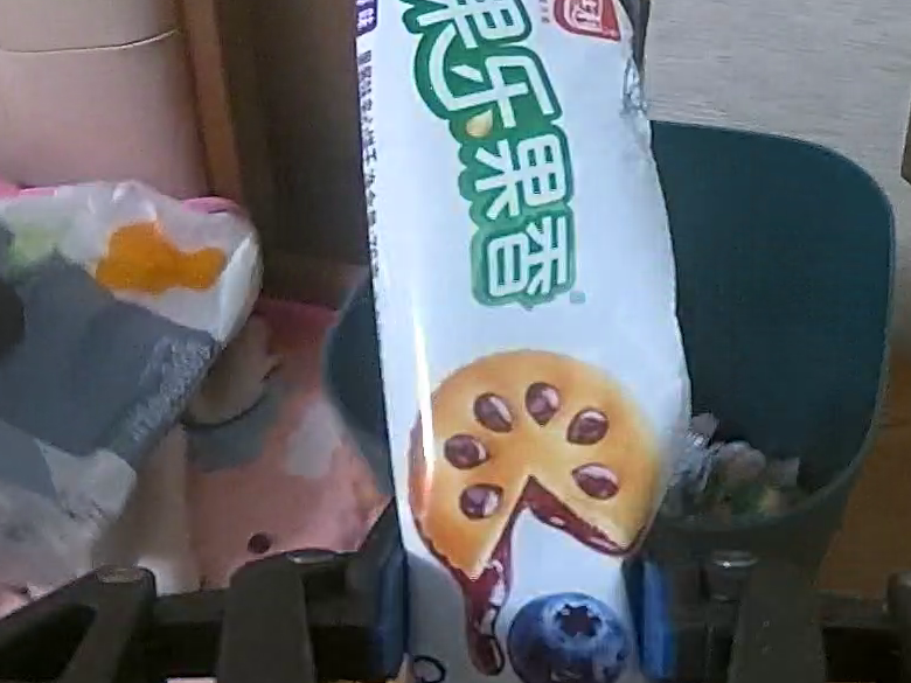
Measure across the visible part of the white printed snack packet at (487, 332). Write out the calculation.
Physical span ≈ 4.2 cm
Edge pixels: (380, 340), (675, 320)
Span in the image = √((675 - 380)² + (340 - 320)²) = 296 px
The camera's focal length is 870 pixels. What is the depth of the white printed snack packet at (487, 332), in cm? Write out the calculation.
Depth = focal length × physical span / span in the image = 870 × 4.2 / 296 = 12.3 cm
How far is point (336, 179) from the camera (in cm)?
67.8
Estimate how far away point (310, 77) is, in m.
0.621
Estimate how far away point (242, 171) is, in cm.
64.8
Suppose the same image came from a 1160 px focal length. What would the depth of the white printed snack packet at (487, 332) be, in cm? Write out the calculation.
Depth = focal length × physical span / span in the image = 1160 × 4.2 / 296 = 16.5 cm
